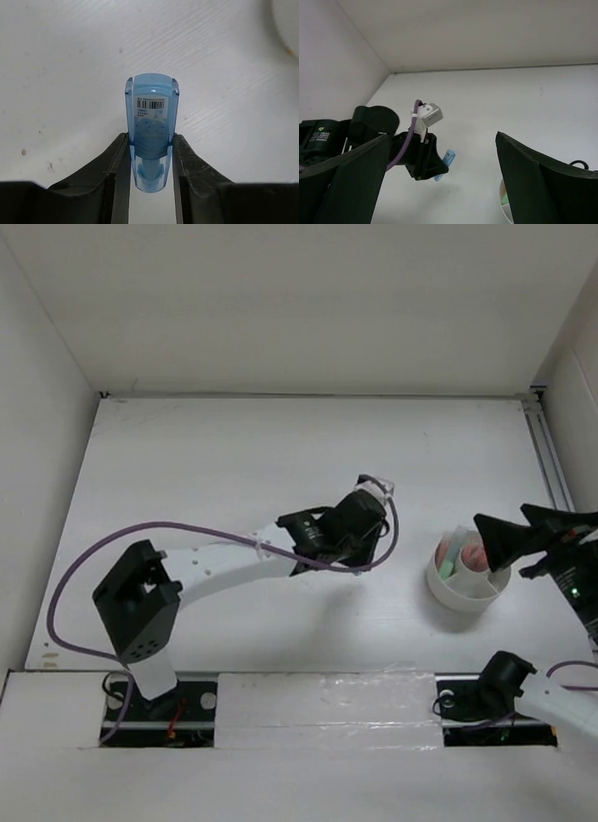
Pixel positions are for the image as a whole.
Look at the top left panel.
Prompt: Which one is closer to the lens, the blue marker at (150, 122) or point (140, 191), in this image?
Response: the blue marker at (150, 122)

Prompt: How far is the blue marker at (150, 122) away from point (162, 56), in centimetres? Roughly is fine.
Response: 12 centimetres

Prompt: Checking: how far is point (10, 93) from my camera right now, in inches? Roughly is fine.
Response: 9 inches

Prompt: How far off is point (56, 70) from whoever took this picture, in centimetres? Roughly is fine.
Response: 22 centimetres

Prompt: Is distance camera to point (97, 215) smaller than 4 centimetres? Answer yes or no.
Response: no

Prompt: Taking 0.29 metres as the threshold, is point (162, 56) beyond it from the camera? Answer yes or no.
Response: no

